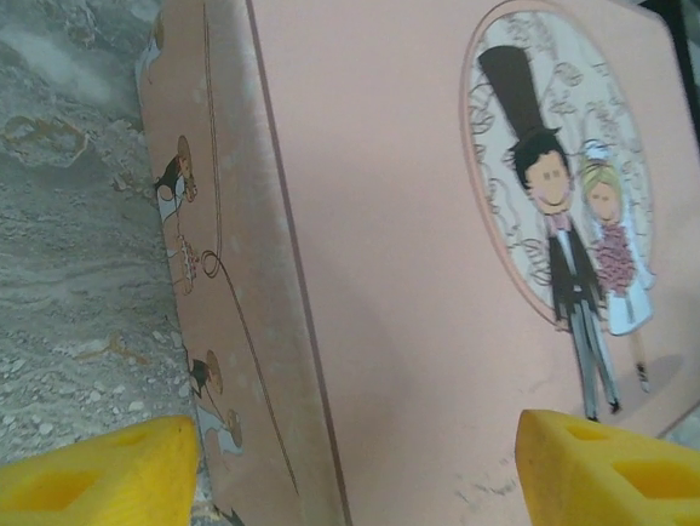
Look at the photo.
Operator: Pick the farther one: the spot at [581, 429] or the spot at [592, 320].
(A) the spot at [592, 320]
(B) the spot at [581, 429]
Robot: (A)
Operator: I'd like to know which is nearer the camera: the spot at [514, 50] or the spot at [119, 439].
(A) the spot at [514, 50]
(B) the spot at [119, 439]
Robot: (B)
Operator: What's the distance between the spot at [592, 320] and the spot at [514, 50]?
(A) 154 millimetres
(B) 91 millimetres
(C) 53 millimetres
(D) 31 millimetres
Robot: (B)
Operator: What is the distance between the camera and the spot at [15, 423]?
(A) 228 millimetres
(B) 131 millimetres
Robot: (B)
Operator: Camera distance of the spot at [260, 417]?
(A) 240 millimetres
(B) 112 millimetres
Robot: (B)
Operator: Range to the spot at [443, 110]?
(A) 16 millimetres
(B) 127 millimetres
(C) 32 millimetres
(D) 64 millimetres
Robot: (B)
